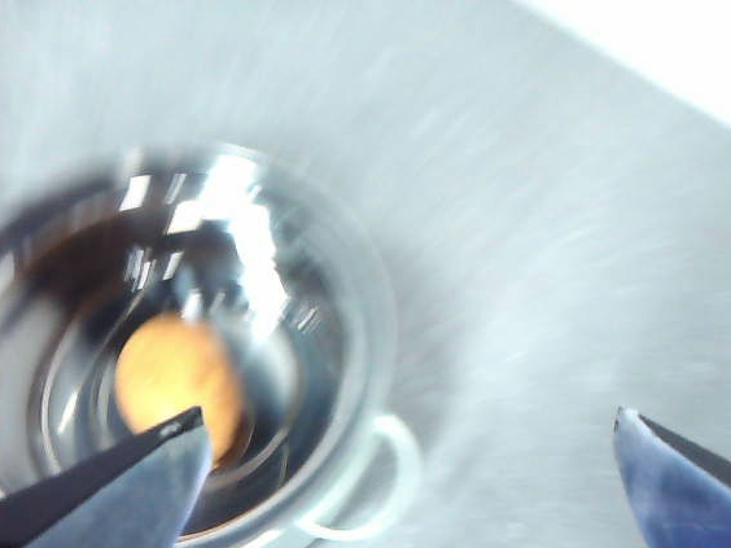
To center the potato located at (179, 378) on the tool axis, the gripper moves 13 centimeters to the left and 8 centimeters down.
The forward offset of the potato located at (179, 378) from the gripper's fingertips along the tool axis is 18 centimeters.
